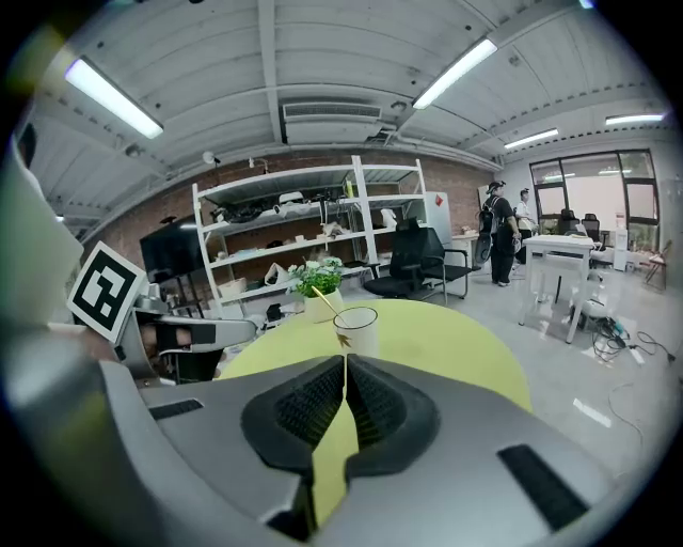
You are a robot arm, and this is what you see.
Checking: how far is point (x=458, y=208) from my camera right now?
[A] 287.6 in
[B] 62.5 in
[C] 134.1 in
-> C
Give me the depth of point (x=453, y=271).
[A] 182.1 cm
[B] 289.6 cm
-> A
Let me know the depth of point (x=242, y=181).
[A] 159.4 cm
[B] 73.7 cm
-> A
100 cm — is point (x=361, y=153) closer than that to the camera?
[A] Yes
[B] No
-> B
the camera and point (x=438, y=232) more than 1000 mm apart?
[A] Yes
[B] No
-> A
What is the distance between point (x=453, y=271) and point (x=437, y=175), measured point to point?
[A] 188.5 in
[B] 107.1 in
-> B
